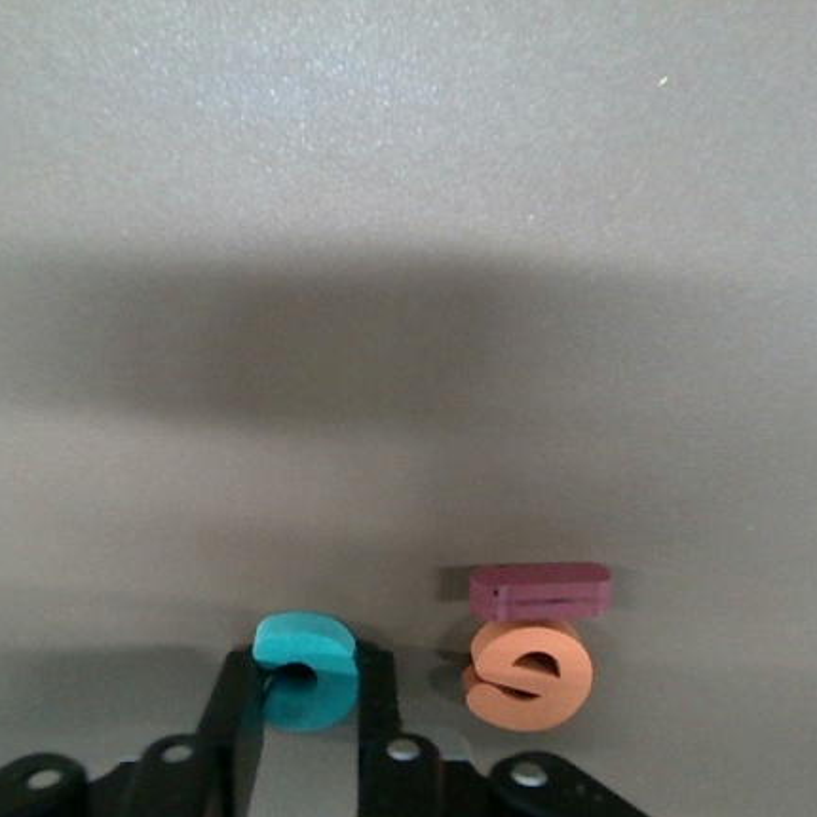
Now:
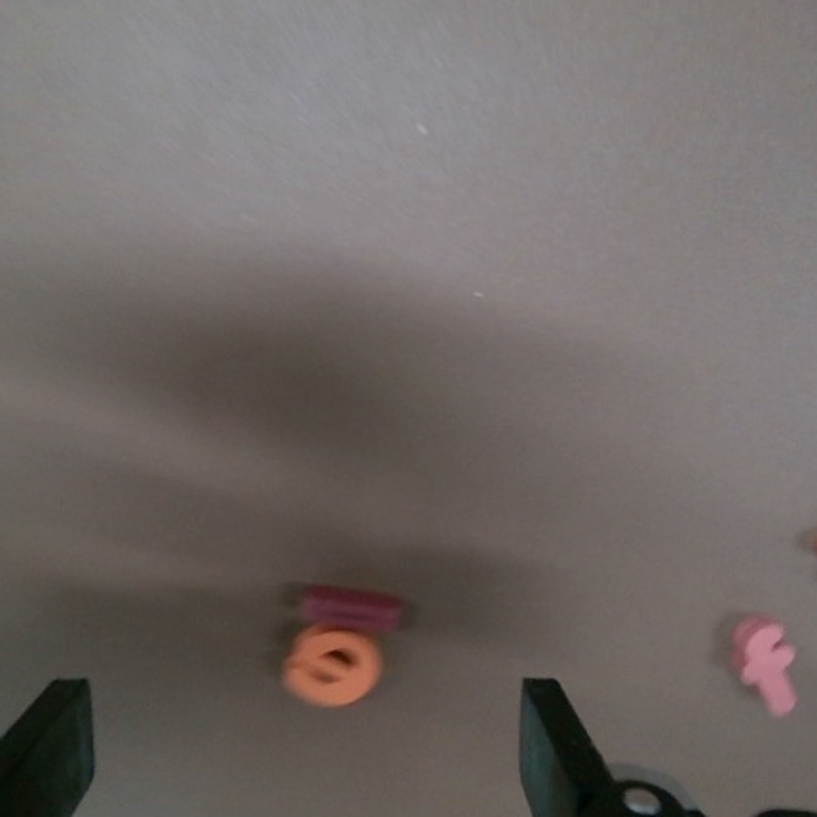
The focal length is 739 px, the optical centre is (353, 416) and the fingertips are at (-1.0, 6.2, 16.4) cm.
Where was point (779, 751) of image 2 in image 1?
out of view
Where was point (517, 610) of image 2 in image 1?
[776, 561]
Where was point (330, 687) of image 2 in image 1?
[532, 705]
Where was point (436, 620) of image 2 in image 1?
[659, 591]
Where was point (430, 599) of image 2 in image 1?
[647, 562]
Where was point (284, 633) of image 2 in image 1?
[455, 637]
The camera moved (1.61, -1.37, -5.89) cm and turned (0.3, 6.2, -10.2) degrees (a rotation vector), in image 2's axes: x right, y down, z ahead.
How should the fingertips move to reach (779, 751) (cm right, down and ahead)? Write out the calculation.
Match in image 1: out of view, so can't triangulate
Depth by eye ≈ 24.5 cm
Right of the camera ≈ 14.3 cm
Down from the camera ≈ 11.2 cm
From the fingertips = (right, down, depth) - fingertips = (14.3, 11.2, 24.5) - (-1.0, 6.2, 16.4) = (15.3, 5.0, 8.1) cm
If I closed now, would that point be between the fingertips? no
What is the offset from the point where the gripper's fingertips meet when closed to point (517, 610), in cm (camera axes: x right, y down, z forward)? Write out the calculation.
Match in image 1: (776, 561)
Lens distortion: small
Corrected for the turn = (776, 561) rotated by (-0.3, -6.2, 10.2) degrees = (646, 620)
Parallax in x = 646 - 517 = 129 px
Pixels from centre = 646 - 353 = 293 px
Depth = (focal length × move right - pixels from centre × move ahead) / parallax = (739 × 1.61 - 293 × (-5.89)) / 129 = (1189.79 - (-1725.77)) / 129 = 2915.56 / 129 = 22.6 cm
Right of the camera = (x - centre x) × depth / focal length = (517 - 353) × 22.6 / 739 = 5.0 cm
Down from the camera = (y - centre y) × depth / focal length = (610 - 416) × 22.6 / 739 = 5.9 cm
From the fingertips = (right, down, depth) - fingertips = (5.0, 5.9, 22.6) - (-1.0, 6.2, 16.4) = (6.0, -0.3, 6.2) cm
If I closed now, would that point be between the fingertips? no
